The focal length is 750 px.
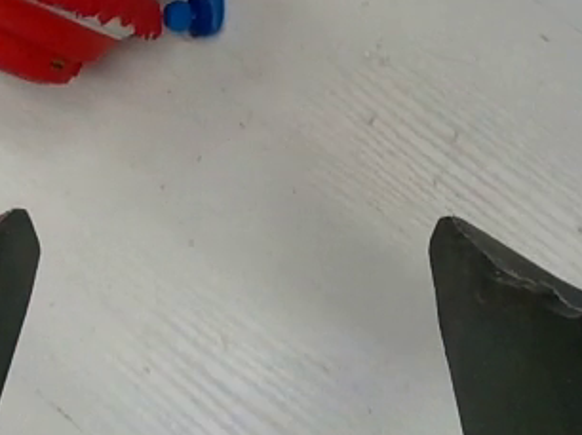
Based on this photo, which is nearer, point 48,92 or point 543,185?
point 543,185

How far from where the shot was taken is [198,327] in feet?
0.918

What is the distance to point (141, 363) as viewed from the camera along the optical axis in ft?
0.925

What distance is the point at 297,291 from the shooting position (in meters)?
0.276

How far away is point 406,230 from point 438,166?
2.6cm

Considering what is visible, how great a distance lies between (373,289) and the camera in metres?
0.272

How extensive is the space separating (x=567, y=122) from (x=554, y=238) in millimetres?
41

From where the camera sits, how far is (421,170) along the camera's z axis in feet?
0.890

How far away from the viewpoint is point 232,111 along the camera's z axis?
280mm

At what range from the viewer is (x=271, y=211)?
27.8 centimetres

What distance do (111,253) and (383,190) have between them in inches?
4.15

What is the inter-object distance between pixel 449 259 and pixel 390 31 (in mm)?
153

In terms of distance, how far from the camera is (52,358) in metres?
0.286

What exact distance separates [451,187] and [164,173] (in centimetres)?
10.7

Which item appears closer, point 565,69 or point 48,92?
point 565,69

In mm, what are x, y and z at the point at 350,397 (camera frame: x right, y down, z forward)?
(21, 64, 273)

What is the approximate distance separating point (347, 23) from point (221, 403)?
0.148 m

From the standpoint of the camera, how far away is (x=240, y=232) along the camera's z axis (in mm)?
279

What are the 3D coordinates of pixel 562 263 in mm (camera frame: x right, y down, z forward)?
(94, 16, 265)

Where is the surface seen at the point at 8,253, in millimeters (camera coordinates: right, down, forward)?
(-51, 7, 135)
